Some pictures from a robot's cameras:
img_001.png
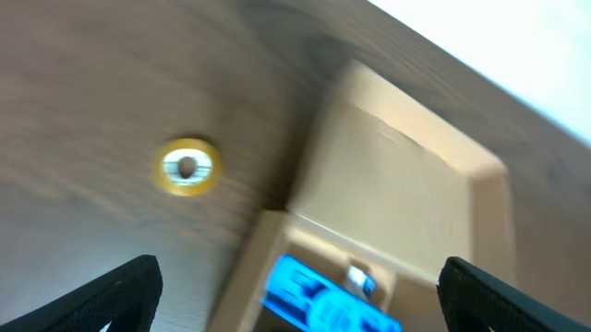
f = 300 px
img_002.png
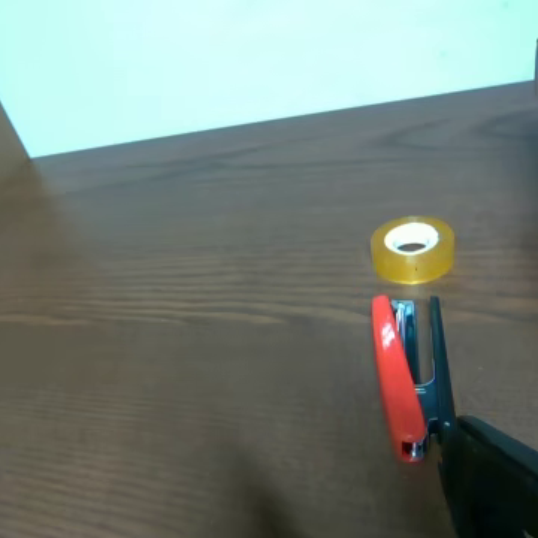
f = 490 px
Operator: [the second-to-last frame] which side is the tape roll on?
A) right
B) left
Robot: B) left
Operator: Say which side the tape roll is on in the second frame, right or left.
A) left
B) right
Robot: B) right
